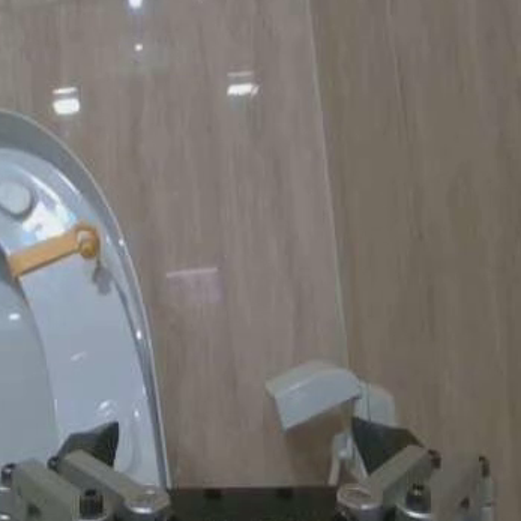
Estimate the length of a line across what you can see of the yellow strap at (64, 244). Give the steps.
Real size ~ 8.5 cm
Edges: (8, 259), (97, 237)
Size in pixels = sqrt((97 - 8)**2 + (259 - 237)**2) = 92 px
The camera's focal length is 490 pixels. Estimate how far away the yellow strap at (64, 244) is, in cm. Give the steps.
Distance from the camera = focal length * real size / size in pixels = 490 * 8.5 / 92 = 45.3 cm
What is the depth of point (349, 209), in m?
0.767
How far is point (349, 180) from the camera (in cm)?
76.0
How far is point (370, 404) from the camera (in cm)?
61.2
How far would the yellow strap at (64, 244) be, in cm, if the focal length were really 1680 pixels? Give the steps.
Distance from the camera = focal length * real size / size in pixels = 1680 * 8.5 / 92 = 155.2 cm
